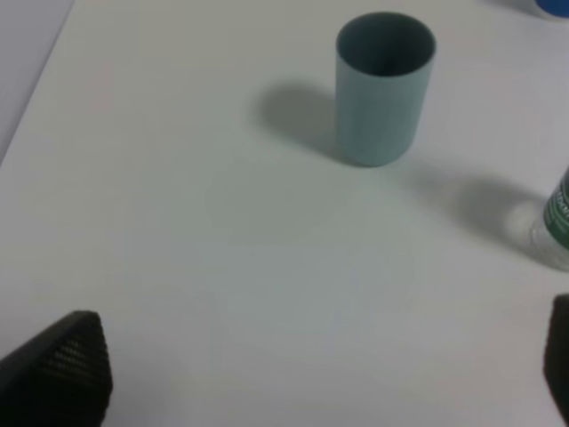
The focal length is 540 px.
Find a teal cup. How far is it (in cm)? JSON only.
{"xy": [386, 49], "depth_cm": 42.4}
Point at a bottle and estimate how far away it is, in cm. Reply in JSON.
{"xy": [549, 246], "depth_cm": 39.4}
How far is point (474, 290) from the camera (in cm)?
38.3
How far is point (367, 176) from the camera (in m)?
0.454
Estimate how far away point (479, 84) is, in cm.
52.0
